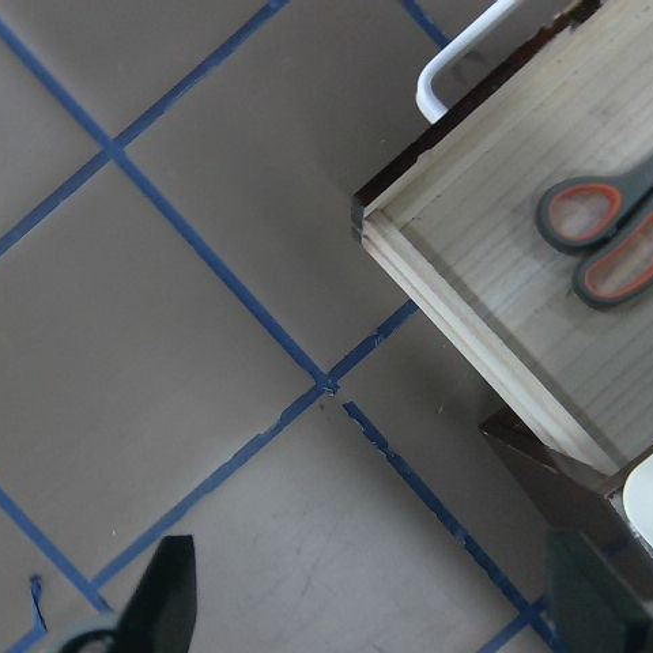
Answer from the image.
Where does the scissors near (623, 218) lie vertically with respect to the gripper's line of approach, according to the wrist camera? Use centimetres. A rough figure will do. Just the number. Positive means down.
Answer:
-10
Quick one: lateral offset from the jaws to the scissors near (623, 218)? Use centimetres. A rough figure will do. Just the number. Use signs: + is right.
Answer:
+17
